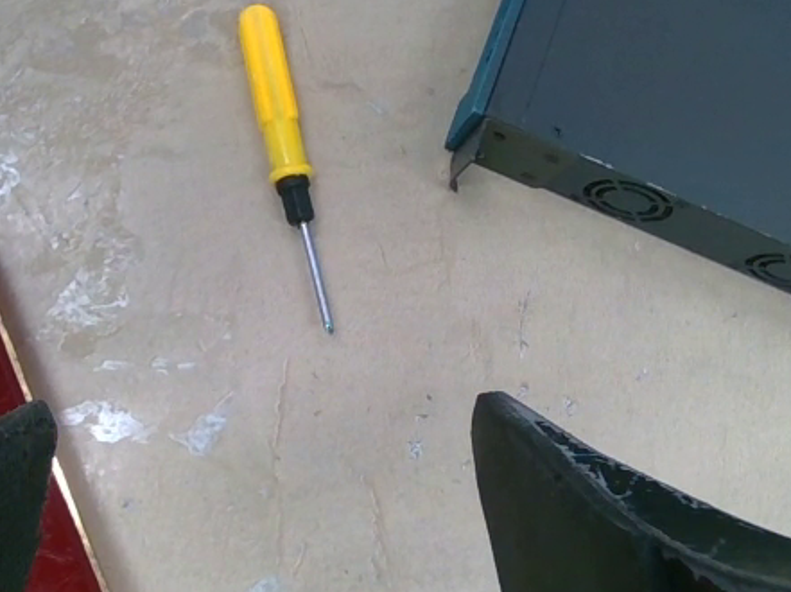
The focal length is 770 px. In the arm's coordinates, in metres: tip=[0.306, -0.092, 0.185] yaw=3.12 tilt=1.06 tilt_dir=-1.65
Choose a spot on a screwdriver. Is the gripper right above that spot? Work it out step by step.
Screwdriver: at (262, 49)
Going straight down, the gripper lands at: (242, 436)
Offset right in the picture ~ 0.005 m
Offset up in the picture ~ 0.162 m
Picture right, in the arm's axes = (cos(yaw), sin(yaw)) = (cos(3.12), sin(3.12)) = (-1.000, 0.022)
Picture up, in the arm's axes = (-sin(yaw), cos(yaw)) = (-0.022, -1.000)
Move = offset right * picture right + offset up * picture up = 0.005 * (-1.000, 0.022) + 0.162 * (-0.022, -1.000) = (-0.009, -0.162) m
Goal = tip + move = (0.306, -0.092) + (-0.009, -0.162) = (0.297, -0.254) m
Length of the move = sqrt((-0.009)**2 + (-0.162)**2) = 0.162 m
Lined up (within 0.02 m)? 0.162 >= 0.02, so no
